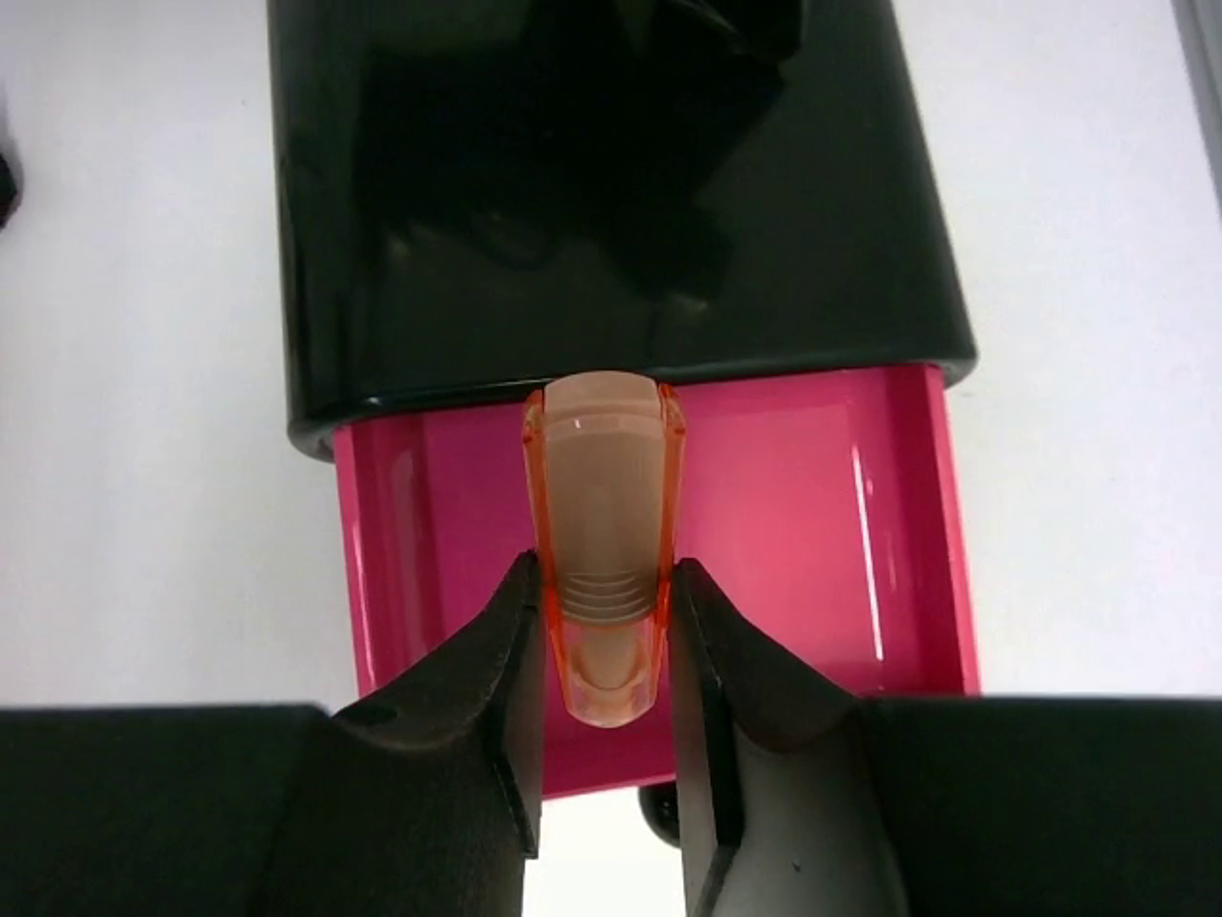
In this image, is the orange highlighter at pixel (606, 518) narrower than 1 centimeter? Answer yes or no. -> no
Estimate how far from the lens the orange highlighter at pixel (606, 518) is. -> 12.2 centimeters
